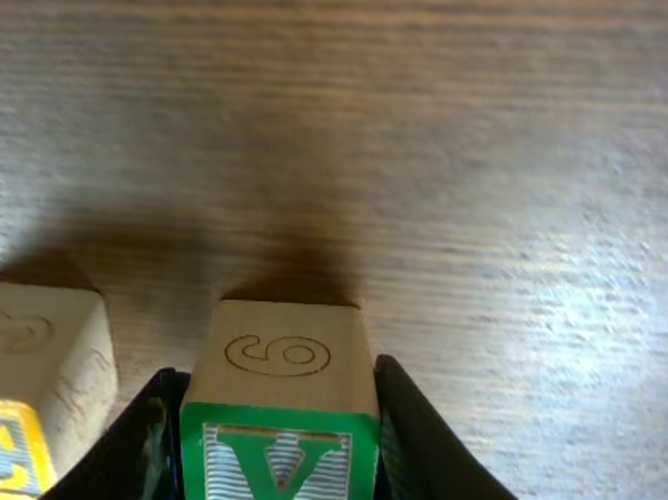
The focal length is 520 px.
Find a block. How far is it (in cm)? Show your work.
Pixel: (279, 406)
Edge pixels: (183, 400), (377, 400)
Span in the image = 377 - 183 = 194 px
Actual span ≈ 3.0 cm
Depth = focal length × actual span / span in the image = 520 × 3.0 / 194 = 8.0 cm
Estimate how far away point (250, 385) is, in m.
0.082
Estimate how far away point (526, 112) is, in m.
0.082
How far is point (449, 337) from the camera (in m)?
0.105
